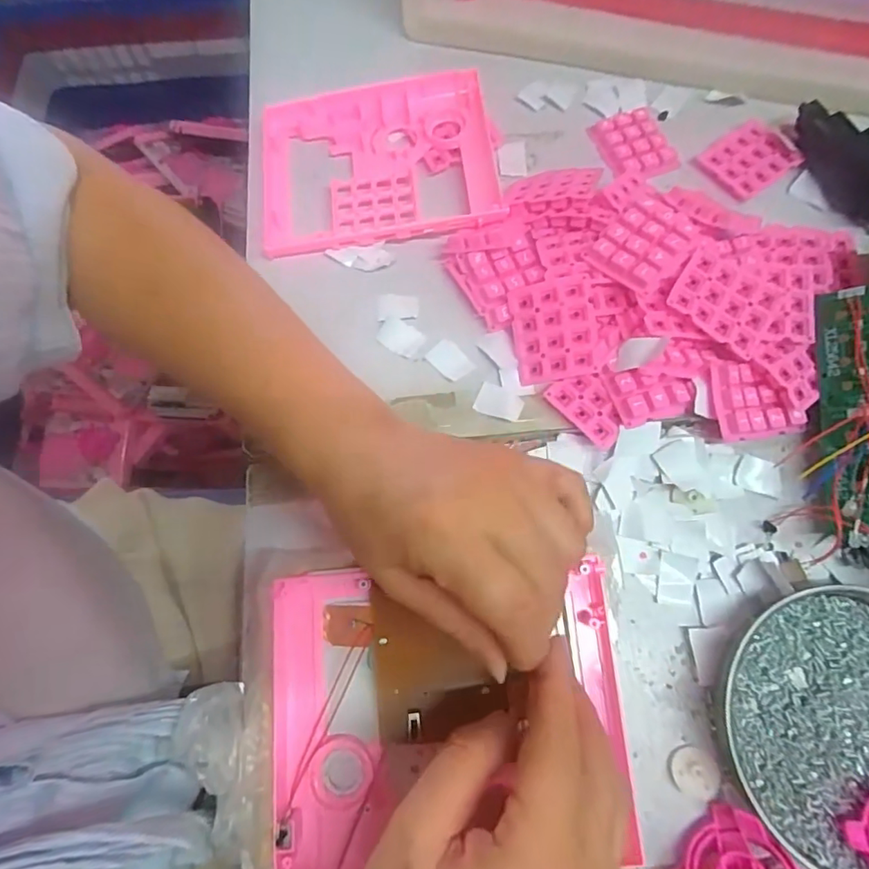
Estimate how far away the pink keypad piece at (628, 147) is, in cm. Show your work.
Opposite edges: (613, 115), (652, 177)
True size ~ 5.4 cm
Size in pixels = sqrt((652 - 613)**2 + (177 - 115)**2) = 73 px
Focal length ~ 540 px
Depth = focal length * true size / size in pixels = 540 * 5.4 / 73 = 39.9 cm
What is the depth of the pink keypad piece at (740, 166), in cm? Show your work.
Opposite edges: (716, 183), (785, 134)
True size ~ 6.1 cm
Size in pixels = sqrt((785 - 716)**2 + (183 - 134)**2) = 85 px
Depth = focal length * true size / size in pixels = 540 * 6.1 / 85 = 38.8 cm
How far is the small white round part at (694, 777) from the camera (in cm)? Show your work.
Opposite edges: (695, 746), (695, 800)
True size ~ 2.8 cm
Size in pixels = 800 - 746 = 54 px
Depth = focal length * true size / size in pixels = 540 * 2.8 / 54 = 28.0 cm
